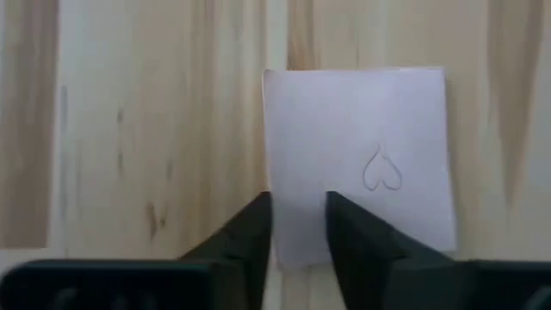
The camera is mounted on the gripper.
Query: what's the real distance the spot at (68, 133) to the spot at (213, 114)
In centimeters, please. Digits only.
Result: 5.2
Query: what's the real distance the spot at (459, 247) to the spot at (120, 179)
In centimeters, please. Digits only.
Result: 14.0
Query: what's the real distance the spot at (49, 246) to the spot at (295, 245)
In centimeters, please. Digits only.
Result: 8.9
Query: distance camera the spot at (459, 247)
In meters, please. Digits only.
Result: 0.118
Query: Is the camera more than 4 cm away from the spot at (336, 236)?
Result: yes
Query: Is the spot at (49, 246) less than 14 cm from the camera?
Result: yes
